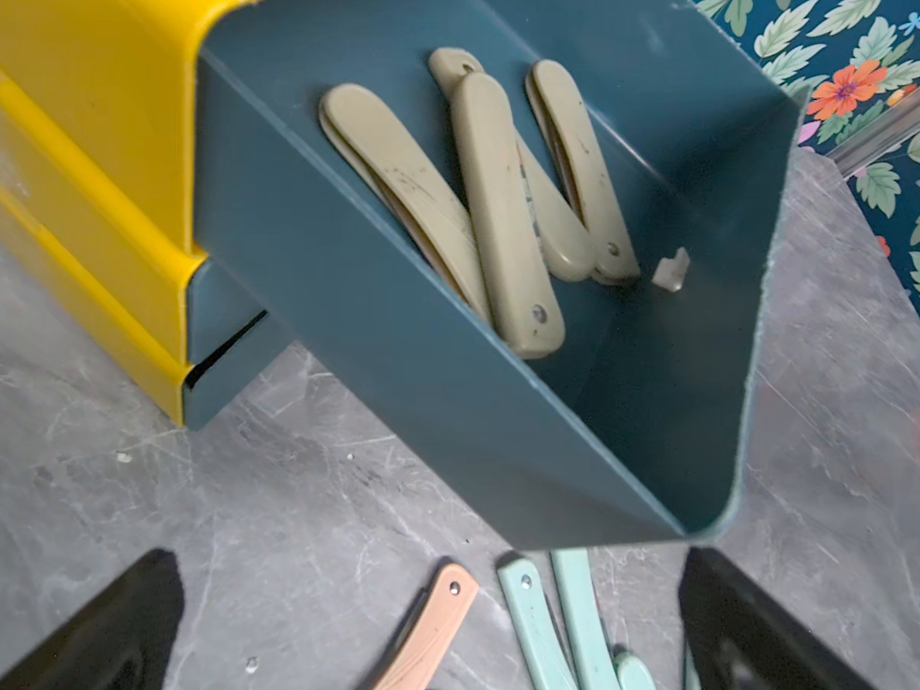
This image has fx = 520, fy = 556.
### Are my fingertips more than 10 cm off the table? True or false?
true

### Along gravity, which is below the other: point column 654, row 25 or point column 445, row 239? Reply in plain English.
Point column 445, row 239 is lower.

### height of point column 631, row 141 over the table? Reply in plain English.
It's 15.8 cm up.

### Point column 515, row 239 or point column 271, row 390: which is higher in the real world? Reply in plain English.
Point column 515, row 239 is higher.

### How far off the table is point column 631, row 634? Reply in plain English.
Its height is 0.0 cm.

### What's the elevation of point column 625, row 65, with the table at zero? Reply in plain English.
It's 18.0 cm up.

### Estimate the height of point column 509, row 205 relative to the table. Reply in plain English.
It's 16.9 cm up.

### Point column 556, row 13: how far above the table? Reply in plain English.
Its height is 17.8 cm.

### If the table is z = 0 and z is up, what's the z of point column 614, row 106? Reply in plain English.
It's 16.4 cm up.

